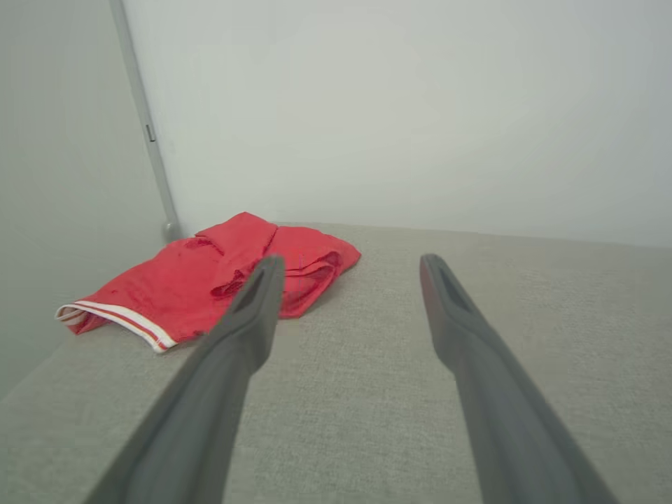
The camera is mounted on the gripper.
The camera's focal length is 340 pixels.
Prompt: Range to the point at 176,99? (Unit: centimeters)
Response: Maybe 72.0 cm.

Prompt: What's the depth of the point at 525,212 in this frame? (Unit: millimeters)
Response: Estimated at 638 mm.

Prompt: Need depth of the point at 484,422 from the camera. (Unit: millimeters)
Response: Its depth is about 60 mm.

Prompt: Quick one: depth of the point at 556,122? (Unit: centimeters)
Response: The point at 556,122 sits about 55.5 cm away.

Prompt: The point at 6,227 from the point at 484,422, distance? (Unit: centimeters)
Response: Roughly 68.1 cm.

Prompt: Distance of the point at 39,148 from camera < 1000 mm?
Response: yes

